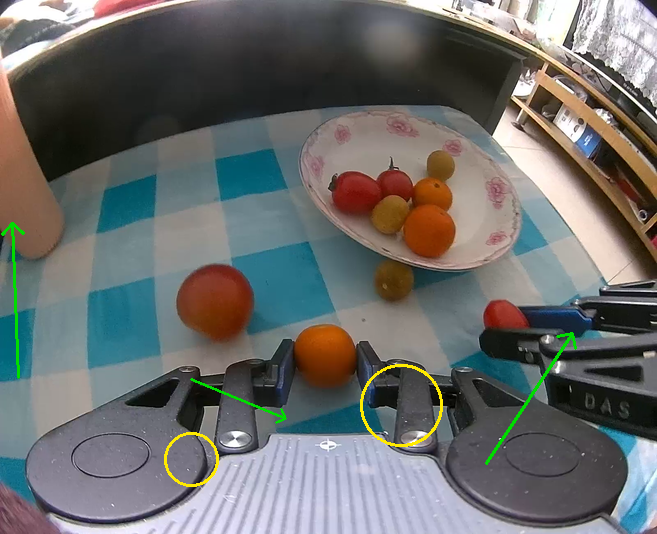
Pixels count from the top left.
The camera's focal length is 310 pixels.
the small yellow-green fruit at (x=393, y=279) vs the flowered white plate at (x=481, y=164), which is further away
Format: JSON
{"result": "flowered white plate"}

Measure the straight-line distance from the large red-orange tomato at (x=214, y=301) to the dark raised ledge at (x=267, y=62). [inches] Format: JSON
{"result_in": 9.0}

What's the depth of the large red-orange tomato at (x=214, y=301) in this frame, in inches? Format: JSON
{"result_in": 5.9}

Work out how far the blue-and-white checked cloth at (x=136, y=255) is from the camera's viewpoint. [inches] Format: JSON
{"result_in": 7.7}

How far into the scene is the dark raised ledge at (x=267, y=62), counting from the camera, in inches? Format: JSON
{"result_in": 9.1}

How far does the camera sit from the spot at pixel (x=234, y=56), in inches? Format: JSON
{"result_in": 8.4}

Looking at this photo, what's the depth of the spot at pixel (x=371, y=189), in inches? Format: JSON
{"result_in": 8.2}

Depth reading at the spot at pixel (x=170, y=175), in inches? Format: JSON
{"result_in": 9.5}

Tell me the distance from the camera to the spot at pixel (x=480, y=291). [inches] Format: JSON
{"result_in": 8.3}

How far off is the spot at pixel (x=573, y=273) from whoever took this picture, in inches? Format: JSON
{"result_in": 9.1}

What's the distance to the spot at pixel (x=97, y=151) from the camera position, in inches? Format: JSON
{"result_in": 9.2}

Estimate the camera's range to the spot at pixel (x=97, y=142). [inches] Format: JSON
{"result_in": 8.9}

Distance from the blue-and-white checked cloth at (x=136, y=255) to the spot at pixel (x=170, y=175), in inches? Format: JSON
{"result_in": 3.5}

